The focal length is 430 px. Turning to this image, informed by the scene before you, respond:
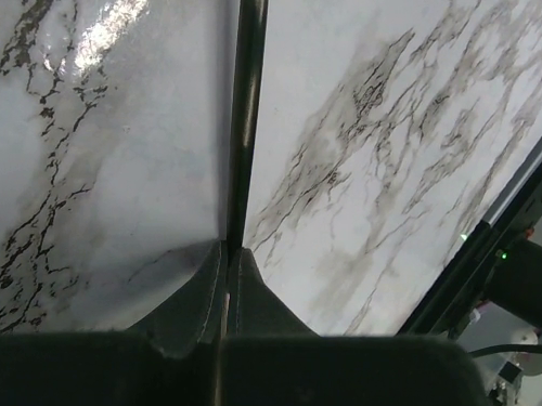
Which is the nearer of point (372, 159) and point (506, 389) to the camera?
point (372, 159)

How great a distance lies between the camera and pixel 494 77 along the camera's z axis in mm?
242

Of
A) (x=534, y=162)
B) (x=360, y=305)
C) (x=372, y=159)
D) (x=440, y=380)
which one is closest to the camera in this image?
(x=440, y=380)

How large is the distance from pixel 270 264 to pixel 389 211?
0.083 meters

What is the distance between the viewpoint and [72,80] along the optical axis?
0.310 feet

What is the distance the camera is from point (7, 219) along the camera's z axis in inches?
3.85

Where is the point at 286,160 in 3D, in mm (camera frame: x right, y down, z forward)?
(6, -15, 155)

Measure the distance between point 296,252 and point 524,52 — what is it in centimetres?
18.8

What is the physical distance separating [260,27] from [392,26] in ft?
0.234

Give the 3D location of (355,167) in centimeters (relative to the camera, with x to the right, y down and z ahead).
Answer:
(3.6, -1.6, 18.6)

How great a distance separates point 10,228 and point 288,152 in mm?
92

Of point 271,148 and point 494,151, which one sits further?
point 494,151

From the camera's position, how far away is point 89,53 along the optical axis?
9.5cm

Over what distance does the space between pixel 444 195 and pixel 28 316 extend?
0.769 feet

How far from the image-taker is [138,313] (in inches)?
5.46

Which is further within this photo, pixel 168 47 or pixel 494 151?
pixel 494 151

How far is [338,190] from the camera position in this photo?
18.6 cm

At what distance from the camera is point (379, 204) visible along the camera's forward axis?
21.6 cm

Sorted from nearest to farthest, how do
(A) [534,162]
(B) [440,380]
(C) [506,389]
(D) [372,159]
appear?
(B) [440,380] < (D) [372,159] < (A) [534,162] < (C) [506,389]

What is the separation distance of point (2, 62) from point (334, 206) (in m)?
0.137

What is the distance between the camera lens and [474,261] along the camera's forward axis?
348 millimetres

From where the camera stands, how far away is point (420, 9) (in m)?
0.169

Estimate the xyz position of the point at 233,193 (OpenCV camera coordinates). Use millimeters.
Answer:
(-12, -3, 139)
